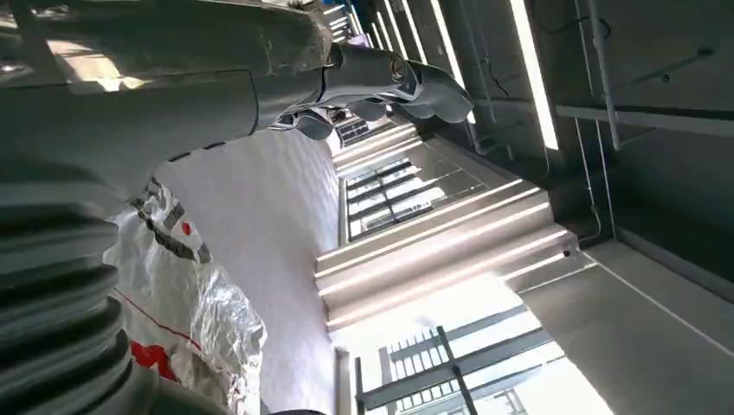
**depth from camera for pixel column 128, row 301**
36 centimetres.

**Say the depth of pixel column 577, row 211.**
364 centimetres.

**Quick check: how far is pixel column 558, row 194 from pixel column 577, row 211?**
30 centimetres.

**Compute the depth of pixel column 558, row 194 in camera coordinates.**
355 centimetres.

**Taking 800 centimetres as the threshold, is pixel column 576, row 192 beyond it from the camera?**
No.

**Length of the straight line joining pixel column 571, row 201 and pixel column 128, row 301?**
389 centimetres.

